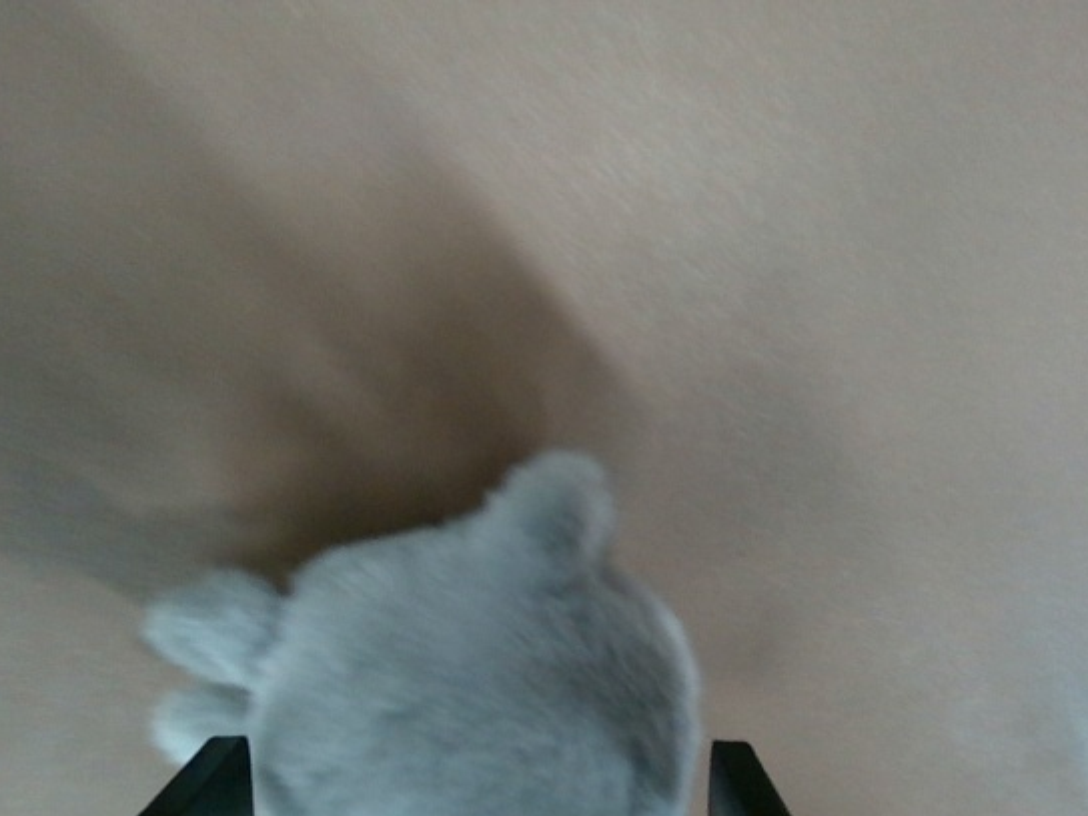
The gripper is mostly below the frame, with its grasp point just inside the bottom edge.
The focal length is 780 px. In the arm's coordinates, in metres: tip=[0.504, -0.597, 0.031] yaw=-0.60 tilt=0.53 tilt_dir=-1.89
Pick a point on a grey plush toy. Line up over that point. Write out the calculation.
Grey plush toy: at (453, 732)
Going straight down, the gripper lands at: (465, 669)
Gap right in the picture ≈ -0.005 m
Gap up in the picture ≈ 0.033 m (measured in the arm's xy plane; from this camera angle, the point appears below the landing spot)
Picture right, in the arm's axes = (cos(yaw), sin(yaw)) = (cos(-0.60), sin(-0.60)) = (0.825, -0.565)
Picture up, in the arm's axes = (-sin(yaw), cos(yaw)) = (0.565, 0.825)
Move = gap right * picture right + gap up * picture up = -0.005 * (0.825, -0.565) + 0.033 * (0.565, 0.825) = (0.015, 0.030) m
New position = tip + move = (0.504, -0.597) + (0.015, 0.030) = (0.519, -0.567) m
Length of the move = sqrt(0.015^2 + 0.030^2) = 0.034 m
Lined up before moving (within 0.02 m)? 0.034 >= 0.02, so no
